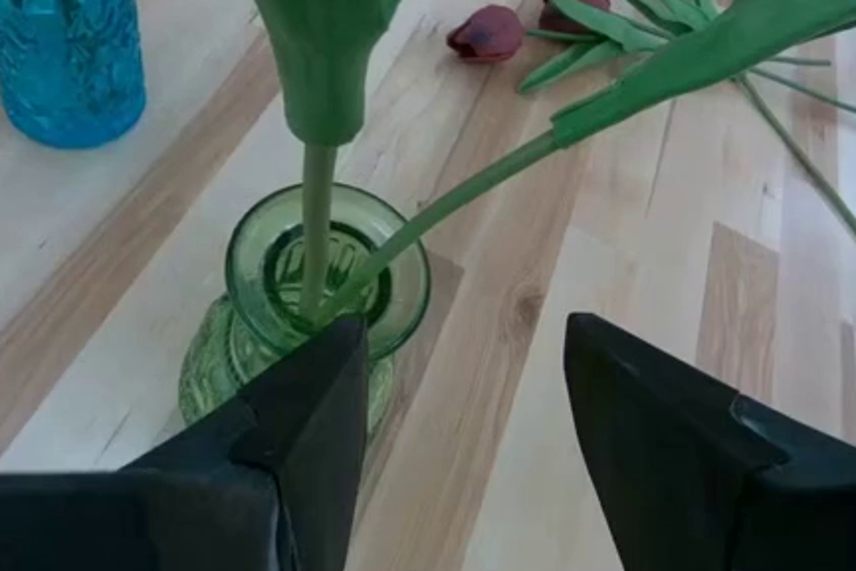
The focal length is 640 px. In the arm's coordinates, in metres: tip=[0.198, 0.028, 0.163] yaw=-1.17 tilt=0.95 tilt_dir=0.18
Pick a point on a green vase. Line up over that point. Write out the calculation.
Green vase: at (304, 298)
Where the gripper would land: (307, 510)
Error right in the picture ≈ -0.024 m
Error up in the picture ≈ 0.023 m
Picture right, in the arm's axes = (cos(yaw), sin(yaw)) = (cos(-1.17), sin(-1.17)) = (0.390, -0.921)
Picture up, in the arm's axes = (-sin(yaw), cos(yaw)) = (0.921, 0.390)
Move = error right × picture right + error up × picture up = -0.024 × (0.390, -0.921) + 0.023 × (0.921, 0.390) = (0.012, 0.031) m
Target = tip + move = (0.198, 0.028) + (0.012, 0.031) = (0.210, 0.059) m
Distance to move = √(0.012² + 0.031²) = 0.033 m
Lined up already (within 0.02 m)? 0.033 ≥ 0.02, so no
